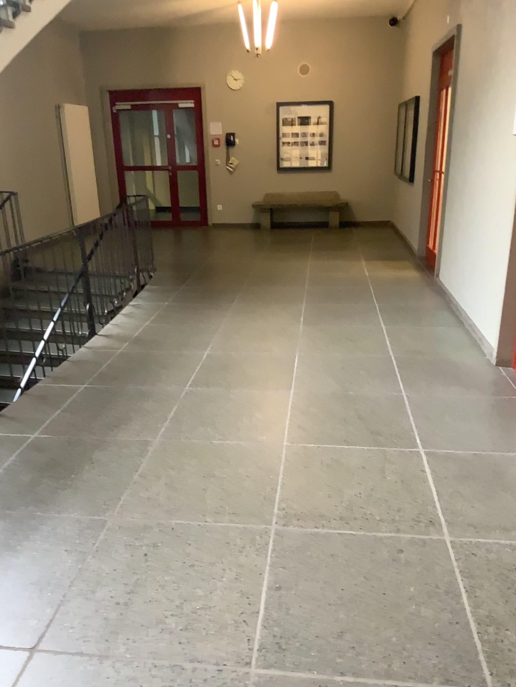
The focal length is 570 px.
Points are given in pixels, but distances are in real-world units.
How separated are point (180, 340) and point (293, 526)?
2394mm

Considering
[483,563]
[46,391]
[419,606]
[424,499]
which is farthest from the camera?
[46,391]

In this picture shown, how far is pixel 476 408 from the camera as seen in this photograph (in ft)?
10.9

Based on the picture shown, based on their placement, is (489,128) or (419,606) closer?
(419,606)

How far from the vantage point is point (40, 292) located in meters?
3.80

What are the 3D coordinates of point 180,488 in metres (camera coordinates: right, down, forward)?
(-0.35, 0.70, 2.62)

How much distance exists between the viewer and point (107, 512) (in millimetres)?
2447

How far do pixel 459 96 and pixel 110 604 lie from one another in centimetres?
482

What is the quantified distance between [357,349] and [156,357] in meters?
1.50

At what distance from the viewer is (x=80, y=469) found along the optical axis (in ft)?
9.11

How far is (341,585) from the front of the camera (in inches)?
79.3

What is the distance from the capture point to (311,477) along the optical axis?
8.78 feet

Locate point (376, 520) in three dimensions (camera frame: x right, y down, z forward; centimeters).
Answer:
(49, 76, 235)

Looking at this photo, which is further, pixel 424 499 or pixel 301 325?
pixel 301 325

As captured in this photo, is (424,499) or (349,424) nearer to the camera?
(424,499)

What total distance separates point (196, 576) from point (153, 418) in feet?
4.38

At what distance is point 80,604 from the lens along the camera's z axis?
1.96m

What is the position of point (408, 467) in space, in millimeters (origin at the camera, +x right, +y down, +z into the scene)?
(728, 630, 2734)

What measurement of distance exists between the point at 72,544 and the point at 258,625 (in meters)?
0.84

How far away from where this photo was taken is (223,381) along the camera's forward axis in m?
3.76

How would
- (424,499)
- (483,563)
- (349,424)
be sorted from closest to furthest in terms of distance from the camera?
(483,563) → (424,499) → (349,424)

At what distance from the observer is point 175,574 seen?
2088 mm

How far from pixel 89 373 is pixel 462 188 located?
347 cm
